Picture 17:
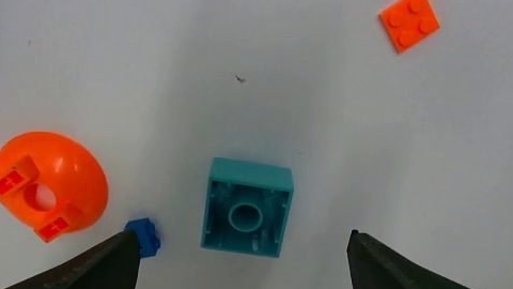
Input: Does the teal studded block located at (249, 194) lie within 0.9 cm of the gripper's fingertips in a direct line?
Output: no
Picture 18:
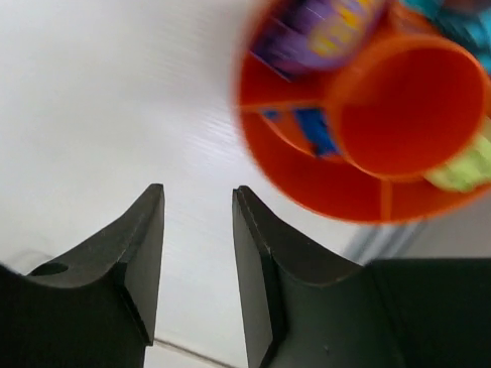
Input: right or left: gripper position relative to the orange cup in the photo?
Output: left
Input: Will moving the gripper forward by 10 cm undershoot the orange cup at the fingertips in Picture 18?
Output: no
